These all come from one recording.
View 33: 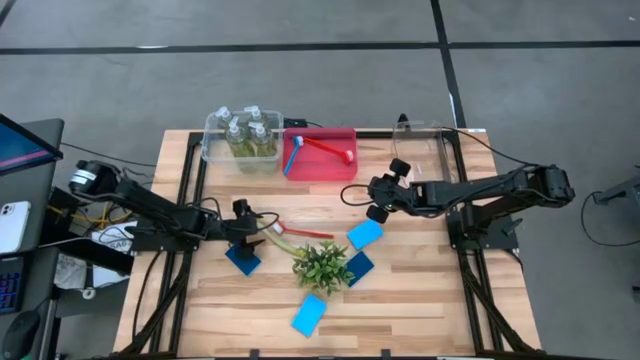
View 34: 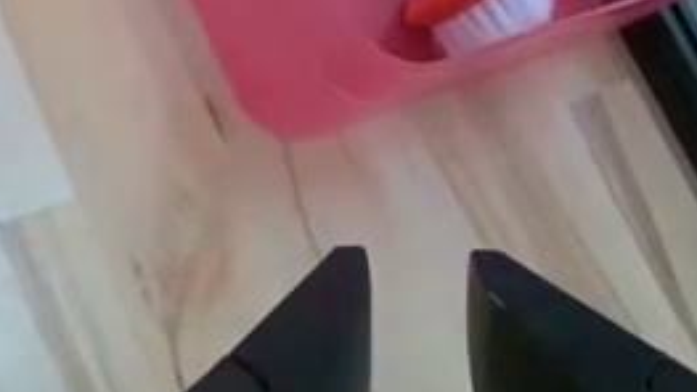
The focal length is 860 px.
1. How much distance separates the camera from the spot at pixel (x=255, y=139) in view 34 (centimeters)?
From the lens, the spot at pixel (x=255, y=139) in view 34 is about 24.5 centimetres away.
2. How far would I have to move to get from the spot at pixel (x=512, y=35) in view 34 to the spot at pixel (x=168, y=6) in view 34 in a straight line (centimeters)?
The spot at pixel (x=512, y=35) in view 34 and the spot at pixel (x=168, y=6) in view 34 are 10.9 centimetres apart.
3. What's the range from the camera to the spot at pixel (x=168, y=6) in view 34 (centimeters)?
Measured from the camera, the spot at pixel (x=168, y=6) in view 34 is 24.3 centimetres away.
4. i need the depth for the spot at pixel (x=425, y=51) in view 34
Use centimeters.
The z-distance from the camera to the spot at pixel (x=425, y=51) in view 34 is 29.2 centimetres.
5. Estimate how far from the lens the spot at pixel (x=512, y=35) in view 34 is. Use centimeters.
The spot at pixel (x=512, y=35) in view 34 is at a depth of 27.5 centimetres.
